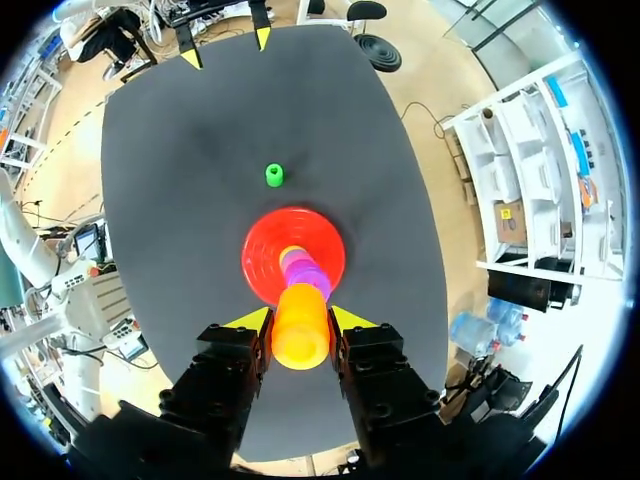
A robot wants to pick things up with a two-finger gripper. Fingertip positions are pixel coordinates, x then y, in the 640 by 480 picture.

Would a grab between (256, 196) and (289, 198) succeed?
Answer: No

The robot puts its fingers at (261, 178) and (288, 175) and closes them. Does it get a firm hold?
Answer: Yes

